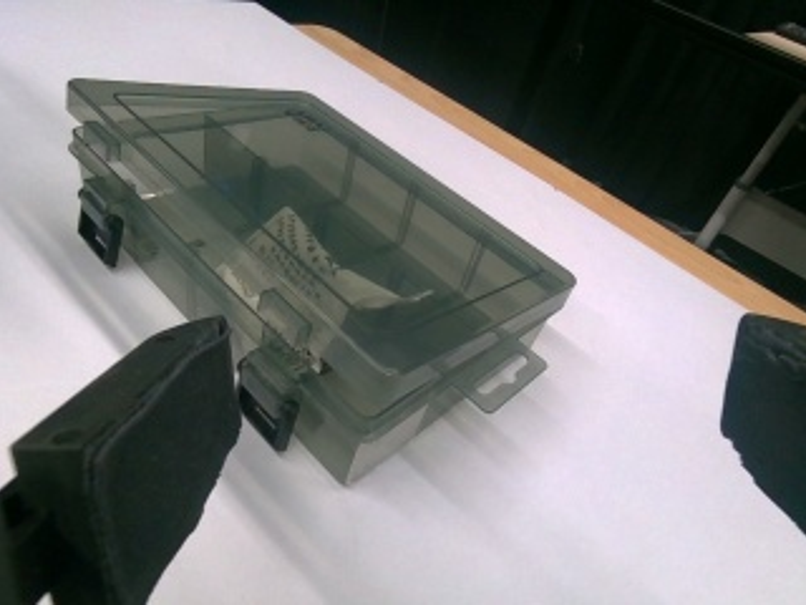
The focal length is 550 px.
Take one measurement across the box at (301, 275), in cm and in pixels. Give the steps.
Actual size ≈ 20.2 cm
Edge pixels: (82, 124), (494, 409)
Size in pixels = √((494 - 82)² + (409 - 124)²) = 501 px
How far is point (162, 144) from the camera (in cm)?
21.5
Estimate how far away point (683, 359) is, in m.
0.313
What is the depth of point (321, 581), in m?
0.168
